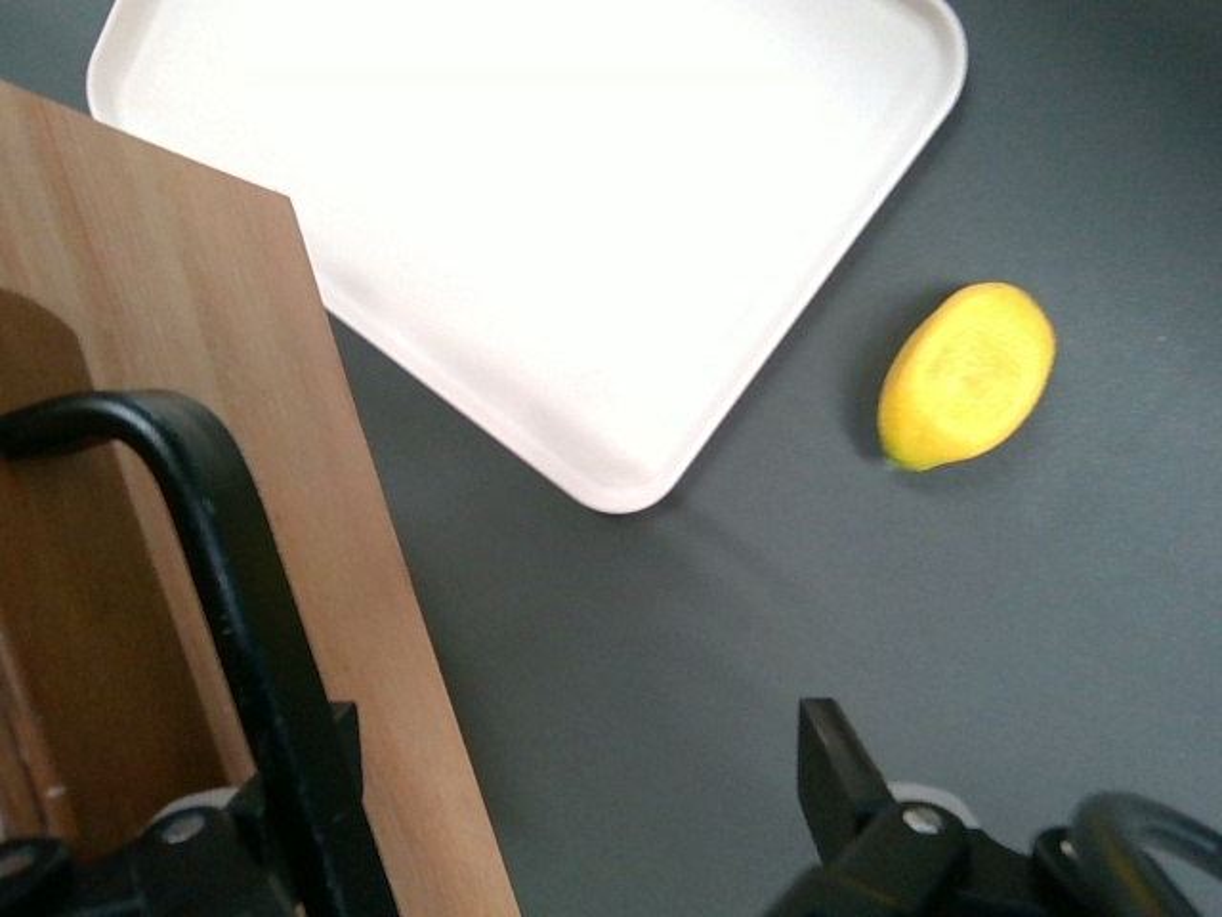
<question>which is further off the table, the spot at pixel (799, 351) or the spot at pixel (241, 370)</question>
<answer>the spot at pixel (241, 370)</answer>
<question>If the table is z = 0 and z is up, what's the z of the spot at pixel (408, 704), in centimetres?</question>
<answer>18.1 cm</answer>
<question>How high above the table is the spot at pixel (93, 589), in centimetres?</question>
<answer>25.3 cm</answer>
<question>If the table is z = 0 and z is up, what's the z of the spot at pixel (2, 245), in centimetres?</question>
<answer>24.4 cm</answer>
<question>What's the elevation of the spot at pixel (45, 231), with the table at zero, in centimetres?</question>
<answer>23.5 cm</answer>
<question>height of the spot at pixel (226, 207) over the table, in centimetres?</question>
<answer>18.0 cm</answer>
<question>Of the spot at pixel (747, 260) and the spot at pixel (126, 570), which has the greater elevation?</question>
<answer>the spot at pixel (126, 570)</answer>
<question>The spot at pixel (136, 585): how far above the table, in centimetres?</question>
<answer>24.4 cm</answer>
